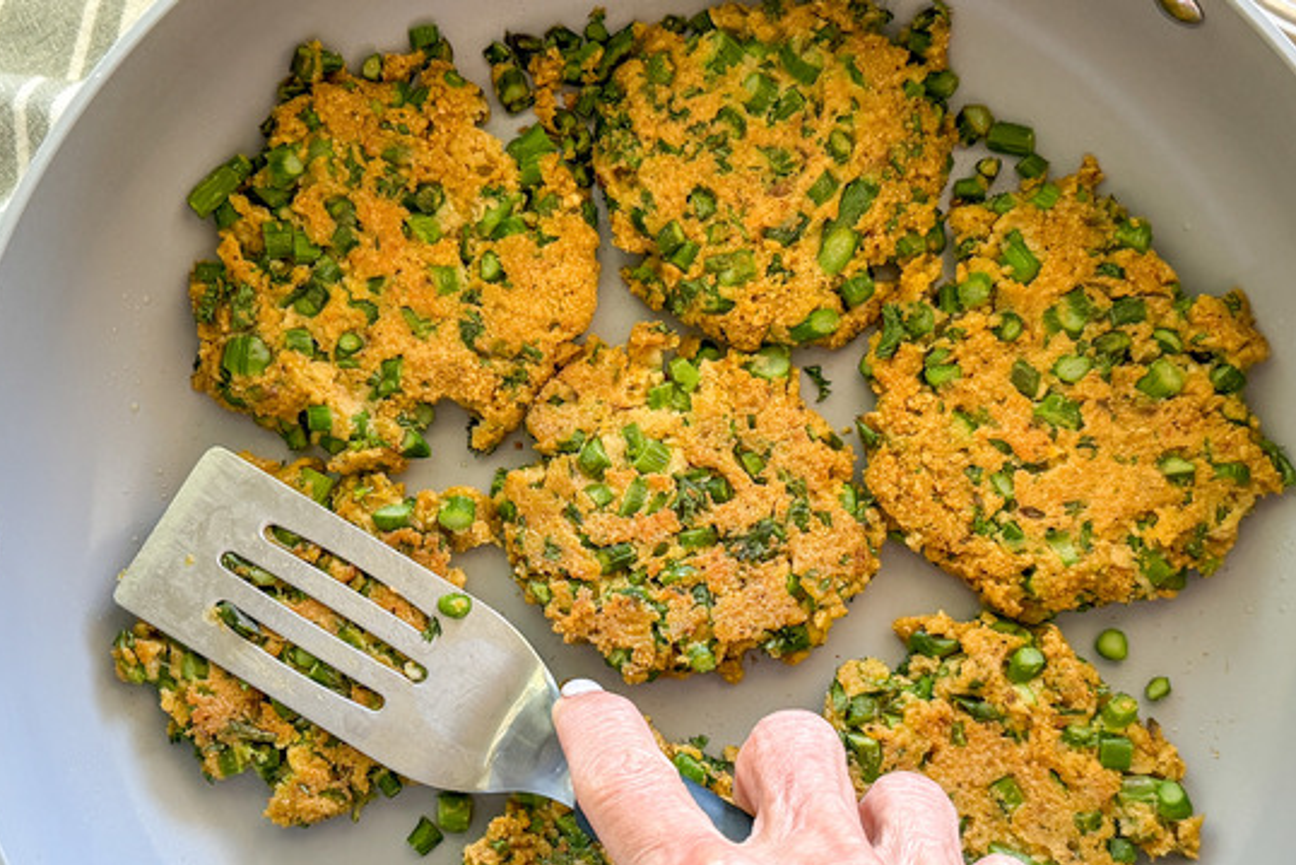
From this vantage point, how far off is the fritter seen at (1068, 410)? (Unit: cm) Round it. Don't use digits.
thirty-eight centimetres
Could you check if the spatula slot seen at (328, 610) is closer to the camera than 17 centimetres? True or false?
false
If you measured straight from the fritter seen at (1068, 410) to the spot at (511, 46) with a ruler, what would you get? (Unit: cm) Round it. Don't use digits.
fourteen centimetres
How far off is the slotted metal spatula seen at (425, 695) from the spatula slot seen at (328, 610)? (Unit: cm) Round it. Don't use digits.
three centimetres
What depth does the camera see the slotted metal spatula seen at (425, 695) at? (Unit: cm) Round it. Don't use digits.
thirty-seven centimetres
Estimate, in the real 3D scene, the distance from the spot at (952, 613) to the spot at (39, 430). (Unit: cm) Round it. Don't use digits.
nineteen centimetres
